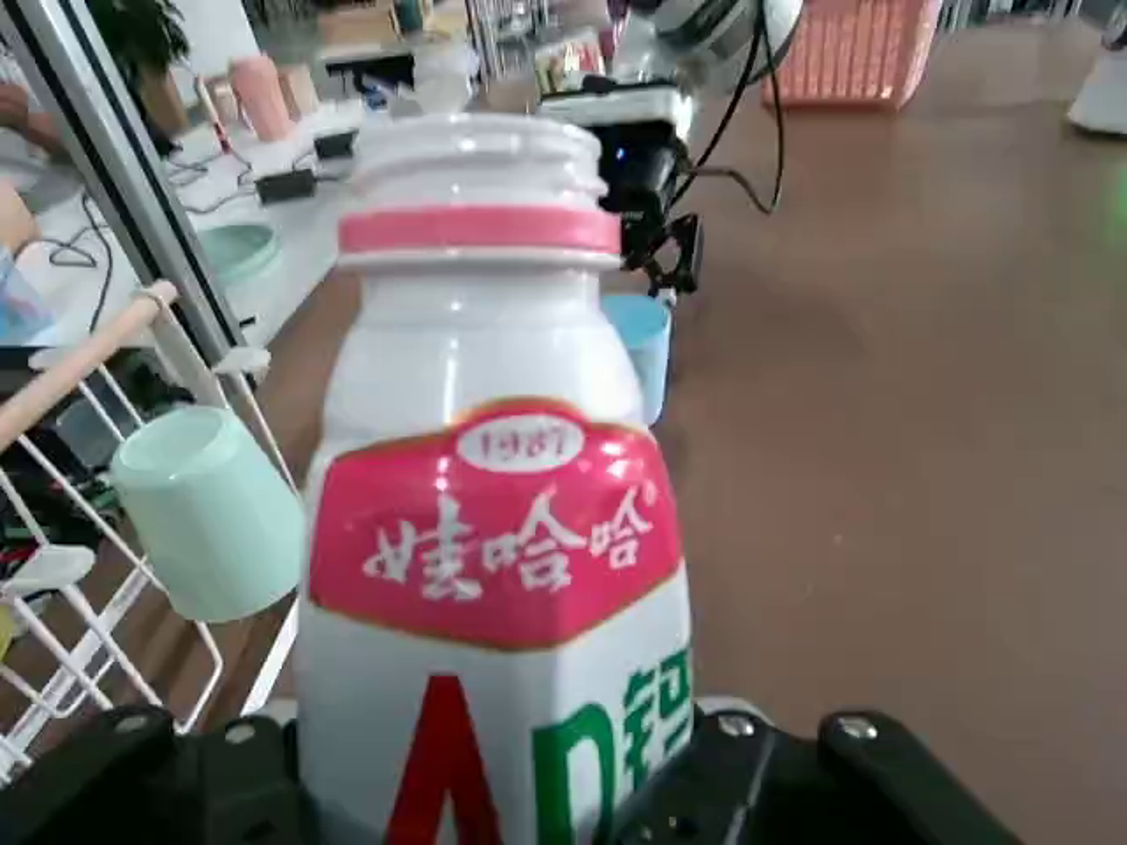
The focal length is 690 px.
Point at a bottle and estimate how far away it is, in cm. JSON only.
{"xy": [495, 682], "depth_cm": 7.6}
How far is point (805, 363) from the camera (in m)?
0.56
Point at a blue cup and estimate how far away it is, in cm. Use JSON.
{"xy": [643, 324], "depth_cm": 49.6}
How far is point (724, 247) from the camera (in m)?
0.75
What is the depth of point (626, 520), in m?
0.08
